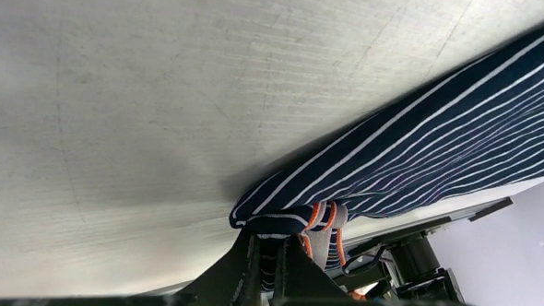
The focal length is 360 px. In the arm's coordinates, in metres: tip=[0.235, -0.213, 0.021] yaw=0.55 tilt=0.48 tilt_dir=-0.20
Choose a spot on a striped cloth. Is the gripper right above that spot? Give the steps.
Striped cloth: at (497, 123)
Going straight down, the gripper lands at: (265, 199)
Error right in the picture ≈ 0.082 m
Error up in the picture ≈ 0.038 m
Picture right, in the arm's axes = (cos(yaw), sin(yaw)) = (cos(0.55), sin(0.55)) = (0.853, 0.523)
Picture up, in the arm's axes = (-sin(yaw), cos(yaw)) = (-0.523, 0.853)
Move = error right × picture right + error up × picture up = 0.082 × (0.853, 0.523) + 0.038 × (-0.523, 0.853) = (0.050, 0.075) m
Goal = tip + move = (0.235, -0.213) + (0.050, 0.075) = (0.285, -0.138) m
Distance to move = √(0.050² + 0.075²) = 0.090 m
Lined up (within 0.02 m)? 0.090 ≥ 0.02, so no
